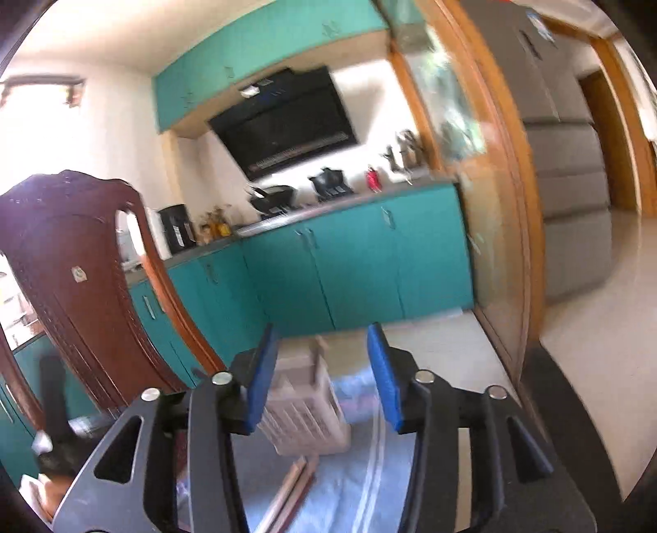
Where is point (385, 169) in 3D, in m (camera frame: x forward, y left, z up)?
(1.647, -0.421, 0.679)

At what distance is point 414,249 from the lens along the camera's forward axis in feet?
4.201

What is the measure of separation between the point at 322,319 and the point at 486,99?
138.8 cm

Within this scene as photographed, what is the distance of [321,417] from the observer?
13.01 inches

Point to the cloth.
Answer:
(353, 484)

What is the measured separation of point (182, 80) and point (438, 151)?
1.920 meters

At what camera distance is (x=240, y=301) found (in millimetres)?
1364

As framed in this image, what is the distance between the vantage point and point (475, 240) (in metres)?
1.107

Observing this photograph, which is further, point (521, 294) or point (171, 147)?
point (171, 147)

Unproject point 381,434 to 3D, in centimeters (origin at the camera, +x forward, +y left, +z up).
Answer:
(32.8, -8.8, -26.5)

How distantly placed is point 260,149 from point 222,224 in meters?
0.636

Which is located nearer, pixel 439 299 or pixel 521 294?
pixel 521 294

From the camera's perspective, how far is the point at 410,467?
249mm

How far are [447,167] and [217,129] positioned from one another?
4.992 ft

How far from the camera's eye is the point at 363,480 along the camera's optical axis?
25.8 cm

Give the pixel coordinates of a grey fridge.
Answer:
(571, 185)

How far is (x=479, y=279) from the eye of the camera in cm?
114.1

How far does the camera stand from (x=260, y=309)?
153.9 cm

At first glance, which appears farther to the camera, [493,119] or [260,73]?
[260,73]

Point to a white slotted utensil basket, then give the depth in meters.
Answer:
(306,410), 0.329 meters
